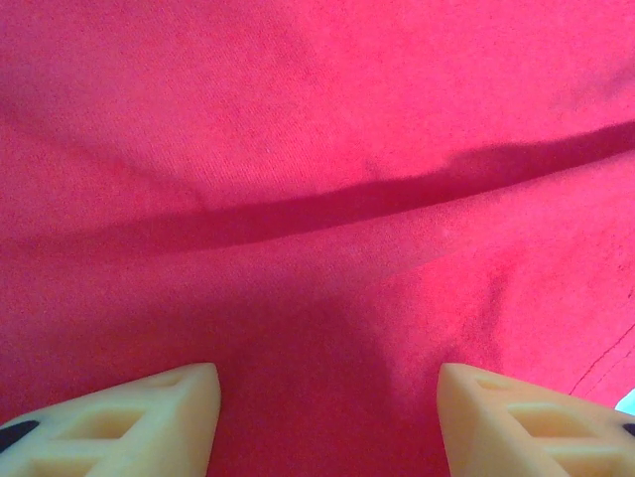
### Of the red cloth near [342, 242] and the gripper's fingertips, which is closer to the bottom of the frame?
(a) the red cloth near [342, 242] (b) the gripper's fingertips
b

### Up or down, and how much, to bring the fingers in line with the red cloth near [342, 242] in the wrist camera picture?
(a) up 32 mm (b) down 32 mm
a

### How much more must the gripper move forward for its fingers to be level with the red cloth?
13 mm.

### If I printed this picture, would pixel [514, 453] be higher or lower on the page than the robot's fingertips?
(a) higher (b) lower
b

